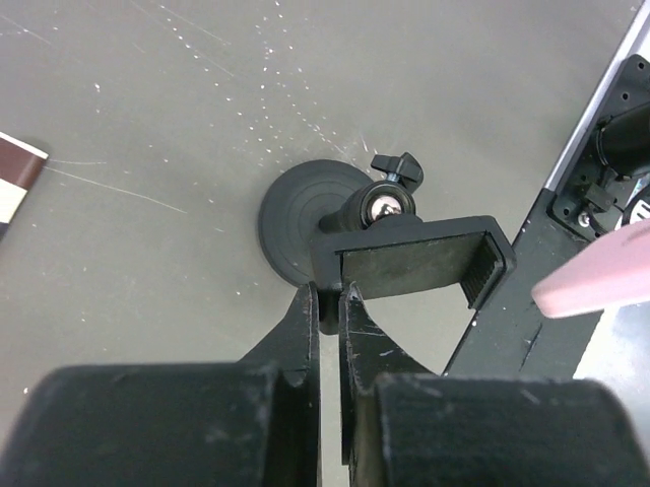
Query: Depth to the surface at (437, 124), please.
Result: The surface at (437, 124) sits about 14.4 inches away.
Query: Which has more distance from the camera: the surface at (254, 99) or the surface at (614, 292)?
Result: The surface at (254, 99), it's more distant.
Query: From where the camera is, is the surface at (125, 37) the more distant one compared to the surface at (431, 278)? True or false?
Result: True
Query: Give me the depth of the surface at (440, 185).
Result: Somewhere near 14.3 inches.
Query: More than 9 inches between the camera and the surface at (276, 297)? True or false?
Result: True
